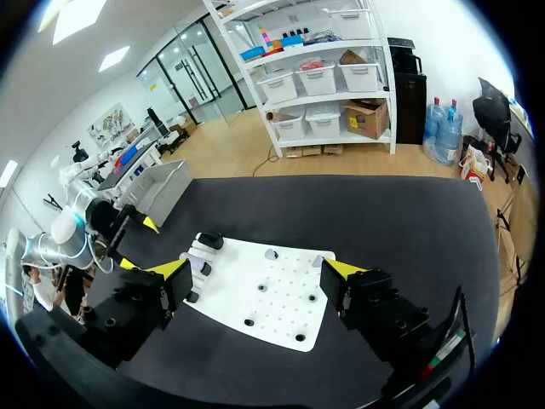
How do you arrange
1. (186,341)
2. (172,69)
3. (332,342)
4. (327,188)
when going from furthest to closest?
(172,69)
(327,188)
(186,341)
(332,342)

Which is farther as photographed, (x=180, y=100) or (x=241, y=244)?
(x=180, y=100)

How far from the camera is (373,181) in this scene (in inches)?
12.40

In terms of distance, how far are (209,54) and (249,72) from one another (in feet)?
7.921

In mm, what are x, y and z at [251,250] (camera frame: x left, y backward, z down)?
(18, -316, 94)

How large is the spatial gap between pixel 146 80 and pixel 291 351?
571.1 centimetres

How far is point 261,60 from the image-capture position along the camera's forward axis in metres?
1.107

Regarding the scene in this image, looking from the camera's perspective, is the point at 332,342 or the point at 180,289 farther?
the point at 332,342

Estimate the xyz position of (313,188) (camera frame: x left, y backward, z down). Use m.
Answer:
(-0.109, -0.367, -0.021)

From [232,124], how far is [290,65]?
6.393 ft

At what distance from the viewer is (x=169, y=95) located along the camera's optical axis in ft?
12.083

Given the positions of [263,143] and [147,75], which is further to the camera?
[147,75]

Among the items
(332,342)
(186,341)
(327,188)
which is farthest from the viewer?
(327,188)

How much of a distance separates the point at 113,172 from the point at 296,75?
2306 mm

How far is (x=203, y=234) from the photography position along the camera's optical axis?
13.75 inches

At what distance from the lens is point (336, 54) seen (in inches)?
44.04

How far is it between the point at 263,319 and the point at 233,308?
5.4cm

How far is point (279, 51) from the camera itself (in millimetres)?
1052

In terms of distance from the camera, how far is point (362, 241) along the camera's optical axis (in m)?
0.251

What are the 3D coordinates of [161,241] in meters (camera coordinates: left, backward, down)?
(0.283, -0.443, 0.121)

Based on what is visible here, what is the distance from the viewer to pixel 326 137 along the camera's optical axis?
148.3 cm

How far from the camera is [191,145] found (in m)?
3.310

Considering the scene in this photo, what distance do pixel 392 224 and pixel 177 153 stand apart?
3.762 meters
